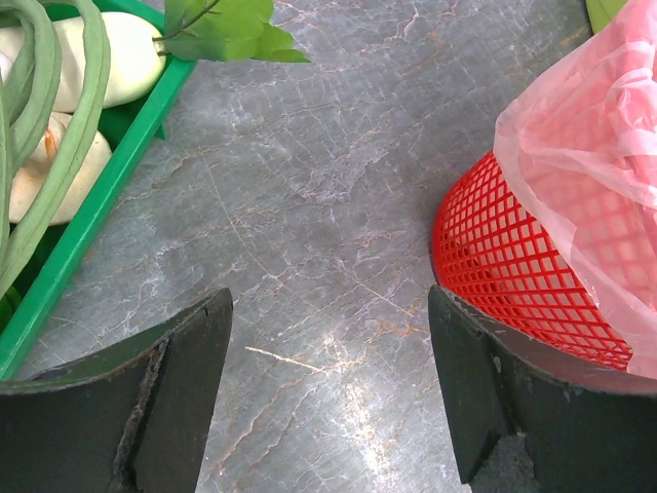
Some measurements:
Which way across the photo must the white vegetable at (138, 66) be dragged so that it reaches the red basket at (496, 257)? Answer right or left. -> Right
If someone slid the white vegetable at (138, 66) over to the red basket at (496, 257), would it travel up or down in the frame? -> Down
